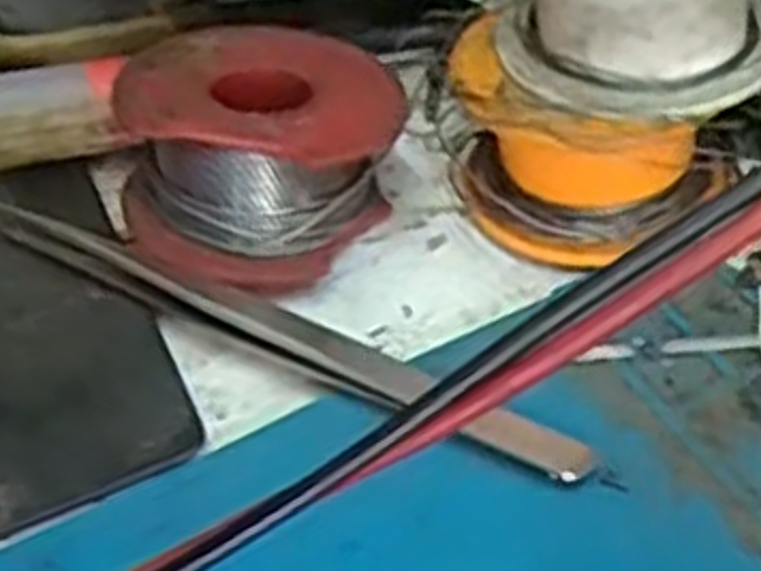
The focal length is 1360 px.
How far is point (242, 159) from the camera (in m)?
0.24
